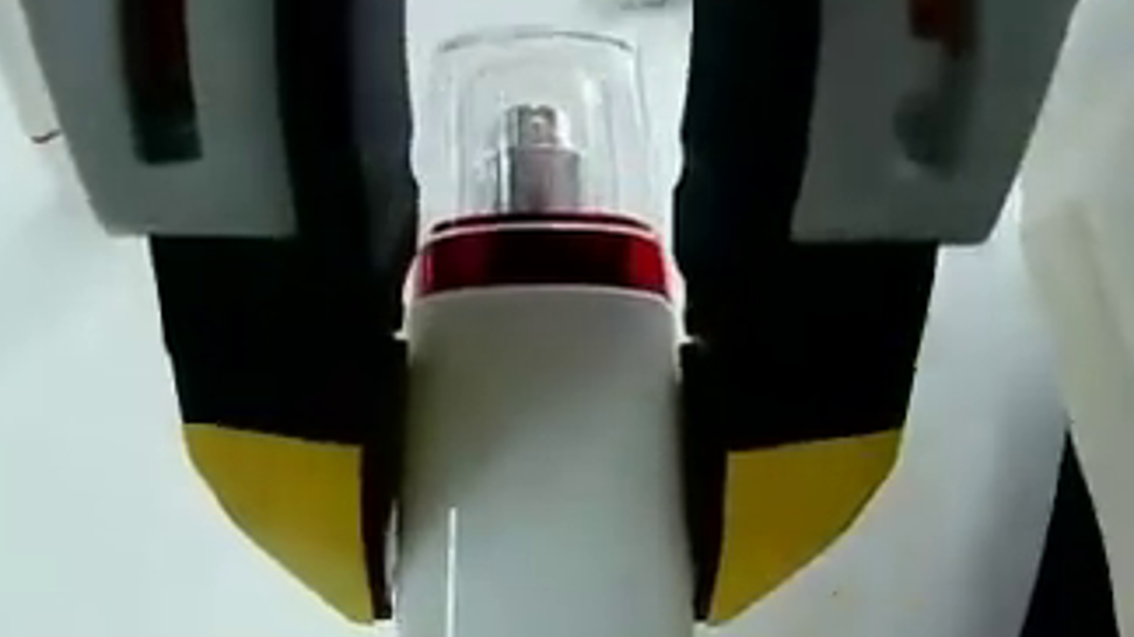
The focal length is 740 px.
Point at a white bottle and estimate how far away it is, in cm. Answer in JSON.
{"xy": [554, 365], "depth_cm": 8.7}
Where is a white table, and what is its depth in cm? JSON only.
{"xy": [12, 313], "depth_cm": 21.4}
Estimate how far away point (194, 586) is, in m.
0.162
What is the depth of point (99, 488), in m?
0.176
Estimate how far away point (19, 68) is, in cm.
20.1
